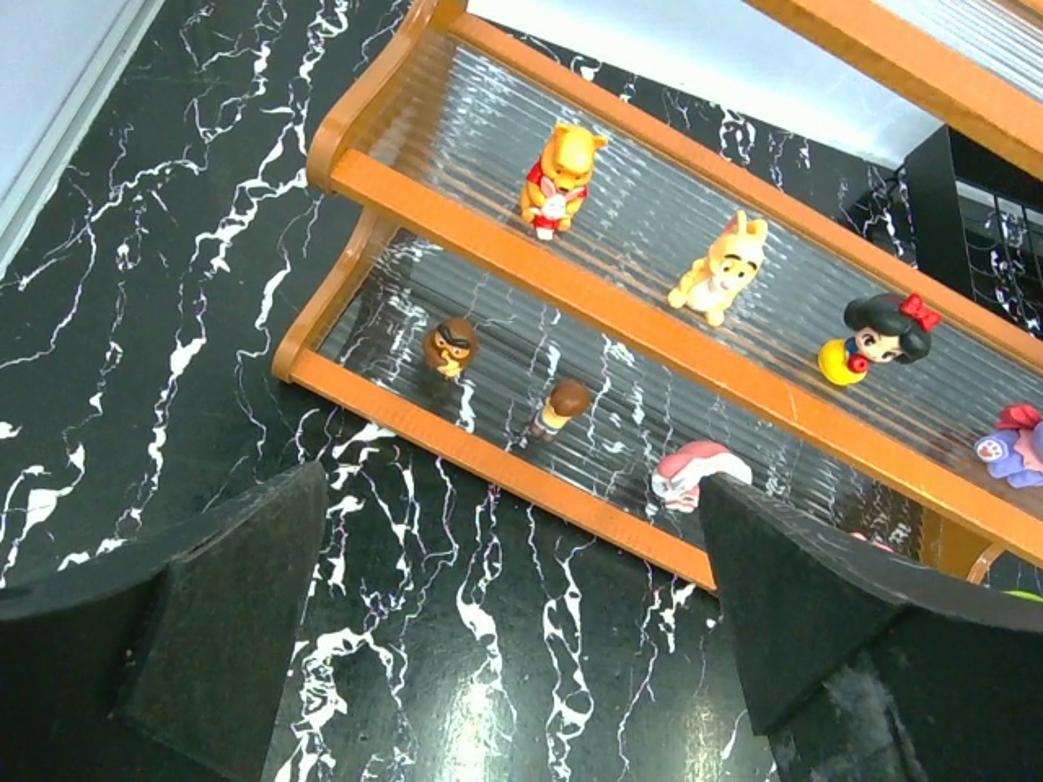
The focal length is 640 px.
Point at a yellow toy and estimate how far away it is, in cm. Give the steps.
Location: (721, 269)
Edge pixels: (692, 312), (758, 219)
Apparent size = √((758 - 692)² + (312 - 219)²) = 114 px
True size ≈ 5.1 cm
Distance from the camera = focal length × true size / apparent size = 640 × 5.1 / 114 = 28.6 cm
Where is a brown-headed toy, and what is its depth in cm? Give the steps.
Location: (452, 346)
Edge pixels: (432, 367), (474, 325)
Apparent size = √((474 - 432)² + (367 - 325)²) = 59 px
True size ≈ 3.6 cm
Distance from the camera = focal length × true size / apparent size = 640 × 3.6 / 59 = 39.1 cm
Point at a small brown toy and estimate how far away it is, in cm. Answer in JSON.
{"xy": [569, 406], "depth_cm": 37.2}
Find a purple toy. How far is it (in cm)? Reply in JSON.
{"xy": [1019, 455], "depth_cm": 31.5}
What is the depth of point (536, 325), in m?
0.466
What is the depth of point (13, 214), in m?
0.388
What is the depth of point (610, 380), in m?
0.467
